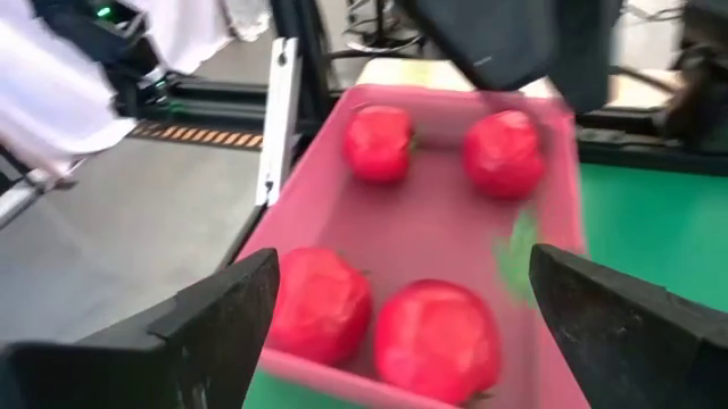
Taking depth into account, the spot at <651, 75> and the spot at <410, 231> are 324 millimeters apart.
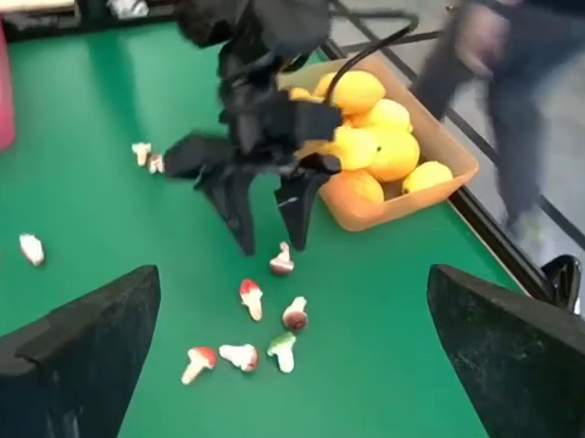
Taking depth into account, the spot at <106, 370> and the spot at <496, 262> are 525 millimeters apart.
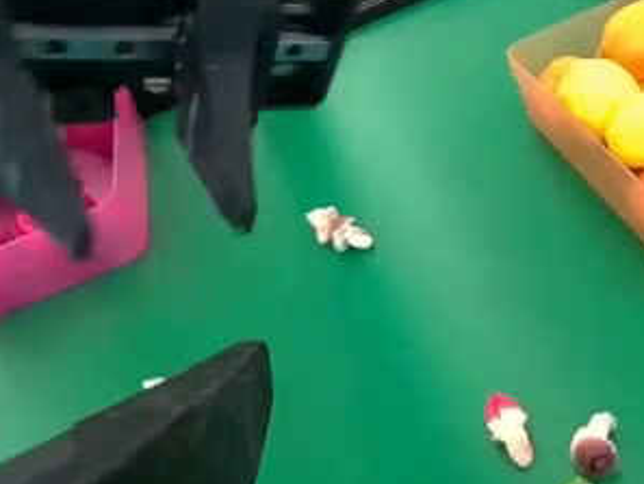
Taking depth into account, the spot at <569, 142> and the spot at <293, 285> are 235 millimeters apart.
